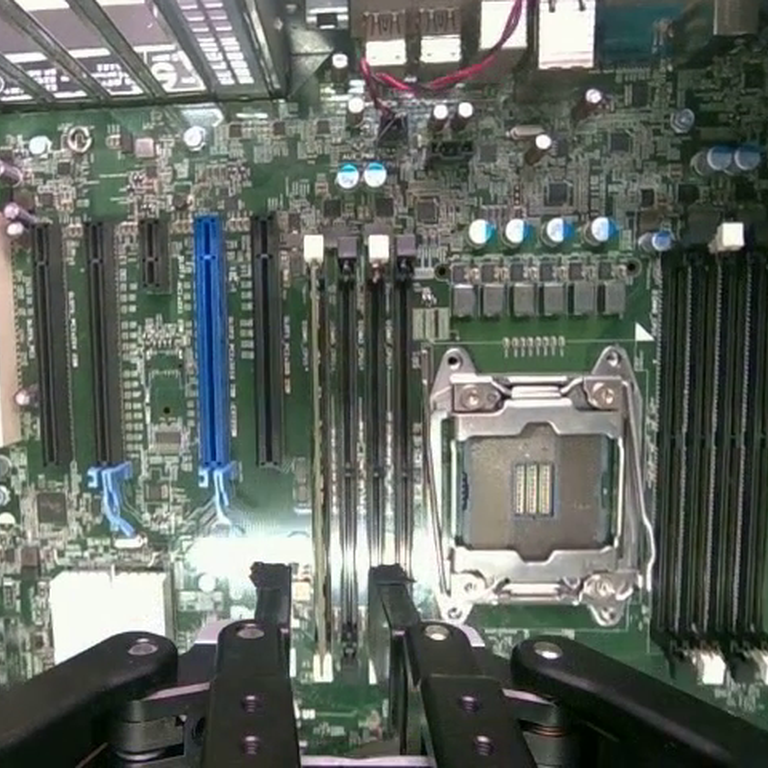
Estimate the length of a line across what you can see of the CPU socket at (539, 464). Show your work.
Real span ≈ 8.4 cm
Edges: (539, 377), (541, 604)
Span in pixels = √((541 - 539)² + (604 - 377)²) = 227 px
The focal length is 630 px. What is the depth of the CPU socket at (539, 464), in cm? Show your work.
Depth = focal length · real span / span in pixels = 630 · 8.4 / 227 = 23.3 cm
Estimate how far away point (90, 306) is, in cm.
23.3
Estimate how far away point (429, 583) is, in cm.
23.5
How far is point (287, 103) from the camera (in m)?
0.23
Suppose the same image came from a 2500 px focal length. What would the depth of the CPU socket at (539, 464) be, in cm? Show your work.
Depth = focal length · real span / span in pixels = 2500 · 8.4 / 227 = 92.5 cm
